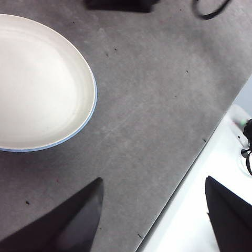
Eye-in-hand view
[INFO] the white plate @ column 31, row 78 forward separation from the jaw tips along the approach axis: 22 cm
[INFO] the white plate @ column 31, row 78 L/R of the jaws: Left
